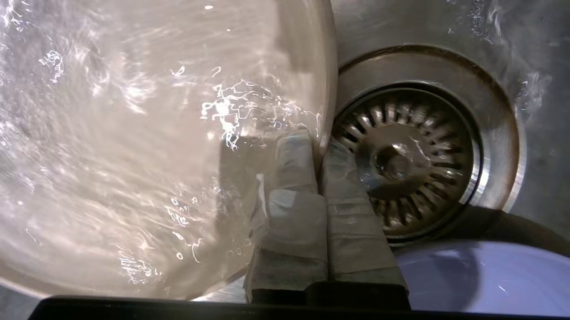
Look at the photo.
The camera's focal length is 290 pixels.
Prompt: Estimate depth: the cream plate near (x=134, y=155).
Response: 15.7 cm

Prompt: From this vantage point, how far off is the surface at (x=18, y=117)?
Response: 14.6 cm

Prompt: From the camera, how far is the surface at (x=225, y=100)?
Response: 14.7 cm

Prompt: I'd like to know the distance between the surface at (x=52, y=151) and the cream plate near (x=134, y=155).
Response: 4.2 cm

Prompt: Along the viewing direction, how far away is the surface at (x=52, y=151)?
Response: 15.2 cm

